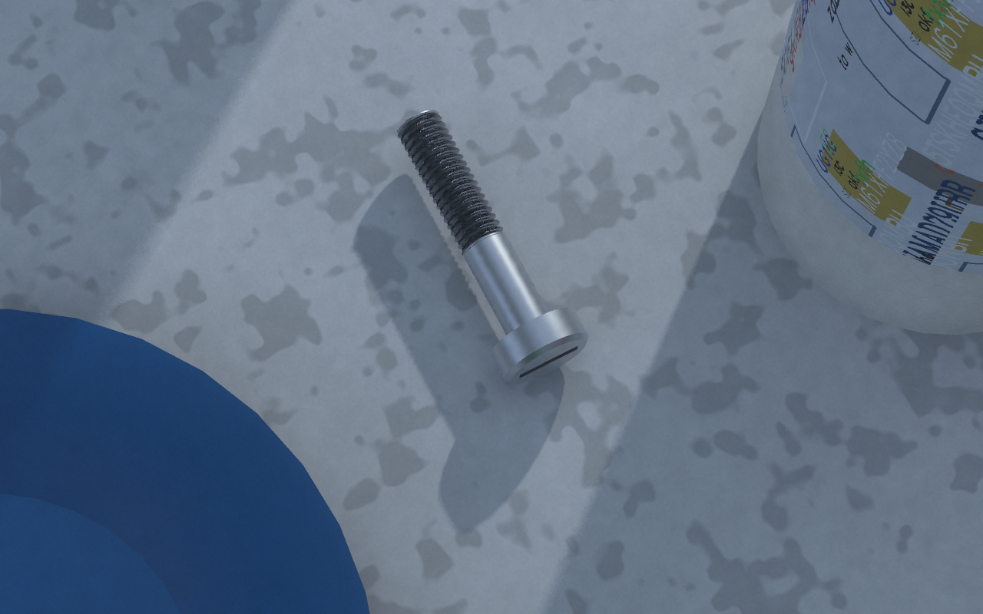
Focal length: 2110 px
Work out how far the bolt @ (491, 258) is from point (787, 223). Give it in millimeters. 60 mm
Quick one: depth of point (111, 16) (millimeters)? 452 mm
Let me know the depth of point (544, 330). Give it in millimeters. 411 mm
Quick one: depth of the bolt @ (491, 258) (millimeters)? 420 mm
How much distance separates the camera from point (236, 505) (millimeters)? 408 mm
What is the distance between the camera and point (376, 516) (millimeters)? 420 mm
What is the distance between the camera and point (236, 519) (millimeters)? 408 mm
